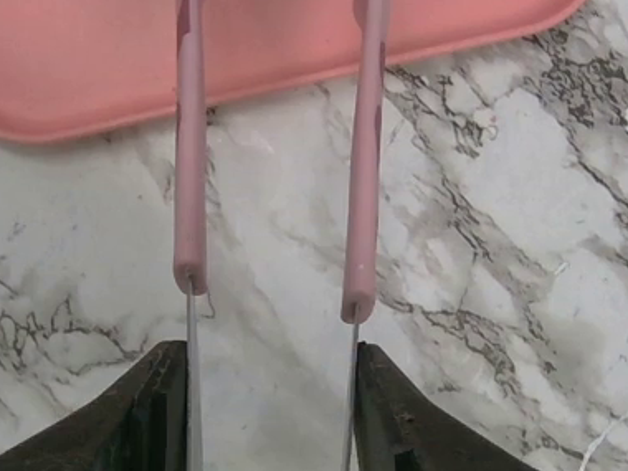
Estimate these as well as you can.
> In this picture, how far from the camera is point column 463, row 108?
246 millimetres
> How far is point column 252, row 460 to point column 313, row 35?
142 millimetres
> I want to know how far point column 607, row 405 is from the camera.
251 millimetres
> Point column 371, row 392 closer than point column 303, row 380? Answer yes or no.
yes
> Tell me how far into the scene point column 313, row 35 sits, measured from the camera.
237 millimetres
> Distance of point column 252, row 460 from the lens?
237 millimetres
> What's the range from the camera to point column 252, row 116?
238 millimetres
